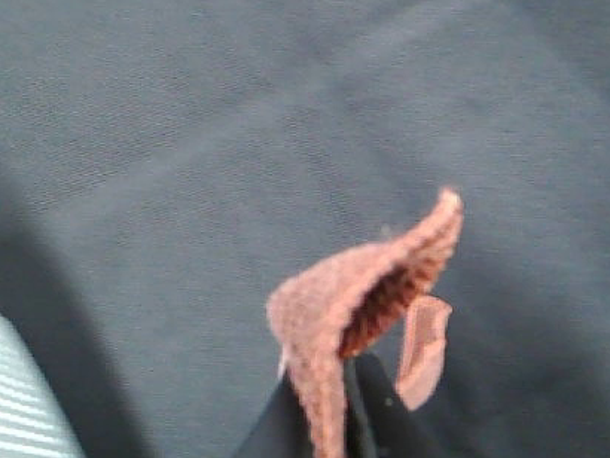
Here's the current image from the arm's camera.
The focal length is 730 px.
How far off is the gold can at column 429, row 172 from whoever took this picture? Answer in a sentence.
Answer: I can't tell, because I don't see any gold can.
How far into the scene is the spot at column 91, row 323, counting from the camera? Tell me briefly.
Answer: Close to 20.8 inches.
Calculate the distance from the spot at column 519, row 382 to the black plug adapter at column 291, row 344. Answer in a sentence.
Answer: I can't see the black plug adapter here.
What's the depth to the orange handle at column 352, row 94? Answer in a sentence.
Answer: I don't see an orange handle.
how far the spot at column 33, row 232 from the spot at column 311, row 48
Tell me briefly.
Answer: Estimated: 10.1 inches.
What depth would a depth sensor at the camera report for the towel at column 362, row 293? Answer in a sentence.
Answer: I'd estimate 4.2 inches.
